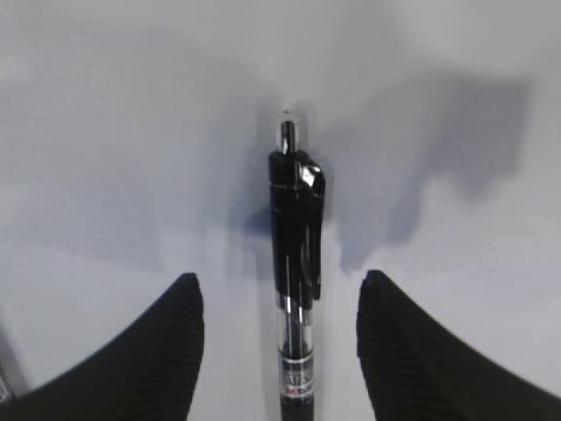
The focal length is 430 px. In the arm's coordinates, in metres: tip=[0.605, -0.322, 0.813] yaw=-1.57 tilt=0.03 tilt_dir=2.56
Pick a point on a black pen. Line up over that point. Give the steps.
Black pen: pixel (296, 263)
Where the gripper would land: (278, 270)
Gap right in the picture: about 0.005 m
Gap up in the picture: about 0.002 m
Picture right, in the arm's axes = (cos(yaw), sin(yaw)) = (cos(-1.57), sin(-1.57)) = (0.001, -1.000)
Picture up, in the arm's axes = (-sin(yaw), cos(yaw)) = (1.000, 0.001)
Move = gap right * picture right + gap up * picture up = 0.005 * (0.001, -1.000) + 0.002 * (1.000, 0.001) = (0.002, -0.005) m
Goal = tip + move = (0.605, -0.322) + (0.002, -0.005) = (0.607, -0.327) m
Length of the move = sqrt(0.002^2 + (-0.005)^2) = 0.005 m
Lined up before moving (within 0.02 m)? 0.005 < 0.02, so yes
